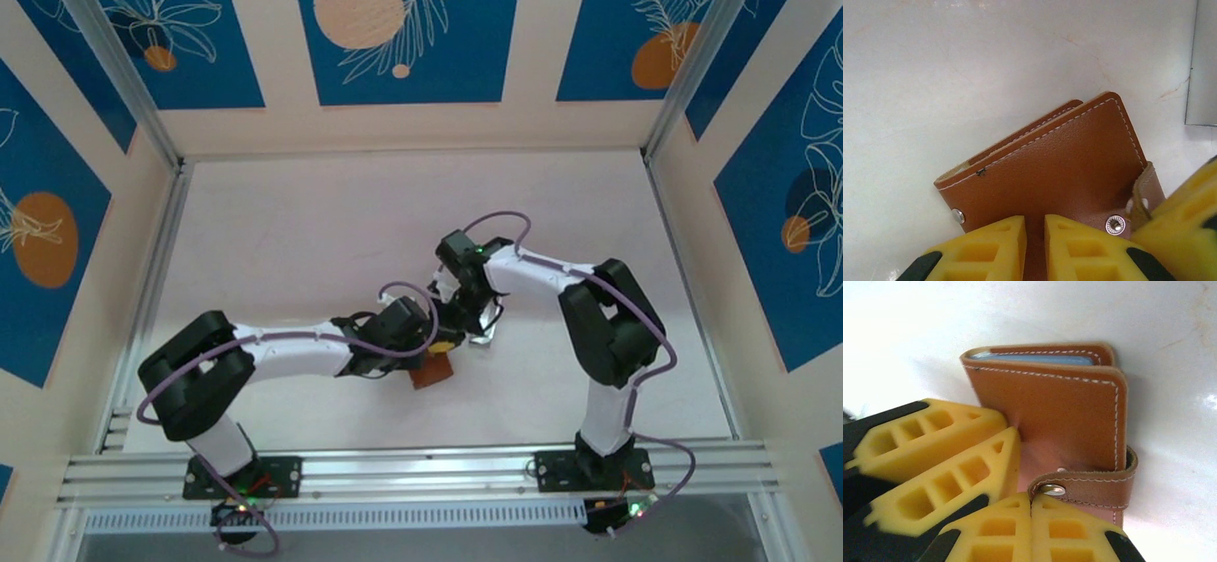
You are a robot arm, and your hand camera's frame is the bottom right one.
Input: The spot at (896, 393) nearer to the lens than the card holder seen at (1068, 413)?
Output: nope
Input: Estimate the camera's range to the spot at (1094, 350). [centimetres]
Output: The spot at (1094, 350) sits about 7.8cm away.
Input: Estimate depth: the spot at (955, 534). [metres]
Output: Somewhere near 0.061m.
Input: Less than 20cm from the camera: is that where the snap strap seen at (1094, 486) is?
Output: yep
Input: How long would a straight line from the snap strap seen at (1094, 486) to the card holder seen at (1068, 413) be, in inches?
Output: My estimate is 1.1in.
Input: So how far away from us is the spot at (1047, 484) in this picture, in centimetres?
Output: The depth is 8.7cm.
